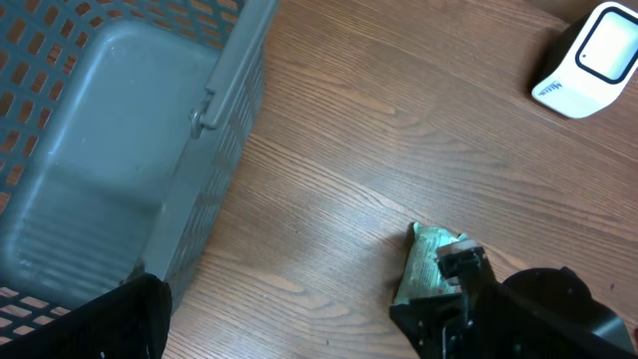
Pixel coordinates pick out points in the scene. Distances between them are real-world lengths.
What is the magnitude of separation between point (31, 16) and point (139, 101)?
0.132m

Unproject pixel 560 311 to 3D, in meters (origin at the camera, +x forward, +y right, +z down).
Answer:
(0.215, 0.161, 0.088)

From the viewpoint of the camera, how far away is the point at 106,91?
0.435 m

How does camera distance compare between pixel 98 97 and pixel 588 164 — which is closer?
pixel 98 97

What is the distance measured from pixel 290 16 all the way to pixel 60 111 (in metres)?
0.337

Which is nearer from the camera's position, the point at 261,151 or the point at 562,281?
the point at 562,281

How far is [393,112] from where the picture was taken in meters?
0.470

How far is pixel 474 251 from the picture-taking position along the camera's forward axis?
0.323 metres

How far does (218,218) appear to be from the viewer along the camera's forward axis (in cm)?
43.8

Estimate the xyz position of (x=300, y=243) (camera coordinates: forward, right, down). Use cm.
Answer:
(44.3, -2.8, 8.6)

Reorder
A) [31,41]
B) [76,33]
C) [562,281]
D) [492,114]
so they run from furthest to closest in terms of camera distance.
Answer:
1. [492,114]
2. [76,33]
3. [31,41]
4. [562,281]

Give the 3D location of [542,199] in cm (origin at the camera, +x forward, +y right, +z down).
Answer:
(47.4, 32.8, 2.8)

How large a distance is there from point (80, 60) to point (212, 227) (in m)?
0.282

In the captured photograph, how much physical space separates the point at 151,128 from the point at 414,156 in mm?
366

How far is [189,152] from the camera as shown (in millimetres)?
210

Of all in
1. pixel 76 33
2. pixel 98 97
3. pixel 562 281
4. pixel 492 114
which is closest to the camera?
pixel 562 281

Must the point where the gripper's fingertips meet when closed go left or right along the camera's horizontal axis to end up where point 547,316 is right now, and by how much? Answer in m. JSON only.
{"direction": "right", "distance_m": 0.051}

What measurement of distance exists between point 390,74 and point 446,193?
0.192 meters

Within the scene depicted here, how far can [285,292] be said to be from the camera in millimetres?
436

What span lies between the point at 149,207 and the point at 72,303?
5.77 inches

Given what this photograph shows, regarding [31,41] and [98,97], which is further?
[98,97]

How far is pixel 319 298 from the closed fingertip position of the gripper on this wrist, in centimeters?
36.5

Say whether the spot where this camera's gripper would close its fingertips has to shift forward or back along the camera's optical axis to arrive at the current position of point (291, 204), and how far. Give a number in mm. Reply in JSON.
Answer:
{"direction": "forward", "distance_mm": 352}

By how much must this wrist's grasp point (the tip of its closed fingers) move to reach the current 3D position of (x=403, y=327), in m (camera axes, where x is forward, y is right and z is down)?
(0.279, 0.097, 0.137)

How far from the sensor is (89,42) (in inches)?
16.79

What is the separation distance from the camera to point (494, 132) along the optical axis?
0.478 meters

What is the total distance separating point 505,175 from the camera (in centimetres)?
47.3
